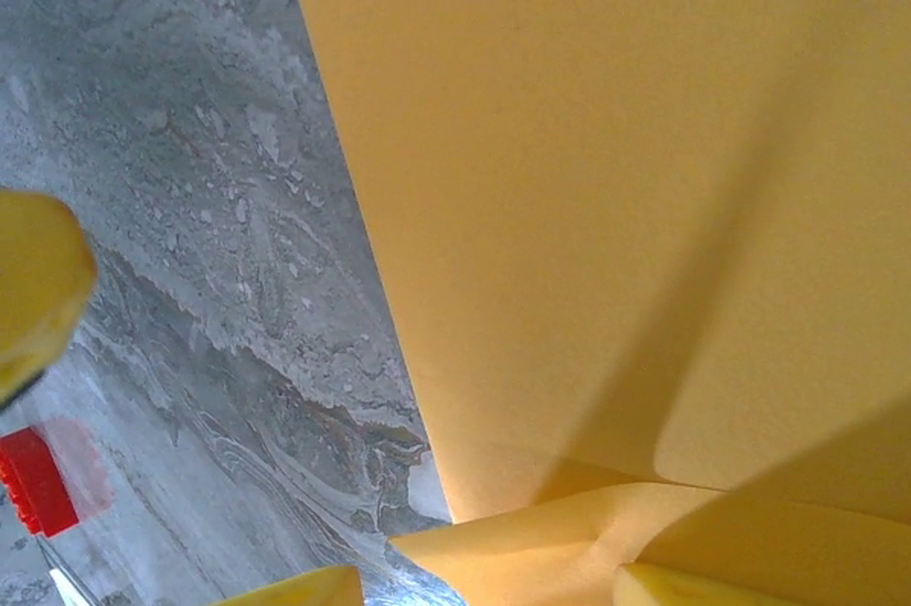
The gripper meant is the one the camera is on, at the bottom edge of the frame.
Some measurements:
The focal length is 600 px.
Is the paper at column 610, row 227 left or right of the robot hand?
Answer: right
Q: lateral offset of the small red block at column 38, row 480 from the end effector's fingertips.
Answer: left by 279 millimeters
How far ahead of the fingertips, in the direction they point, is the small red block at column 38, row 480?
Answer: 231 millimeters
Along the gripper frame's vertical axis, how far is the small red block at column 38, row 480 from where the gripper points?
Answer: down by 147 millimeters
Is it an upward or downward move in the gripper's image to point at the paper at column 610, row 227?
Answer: up
